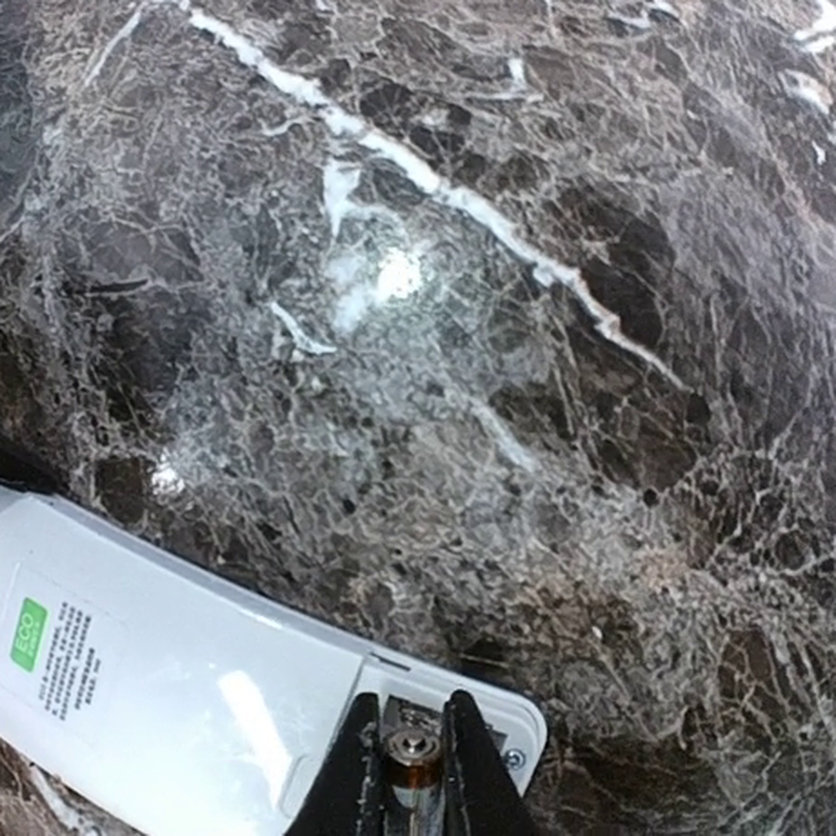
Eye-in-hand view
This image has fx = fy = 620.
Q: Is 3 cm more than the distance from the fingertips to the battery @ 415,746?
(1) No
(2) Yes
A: 2
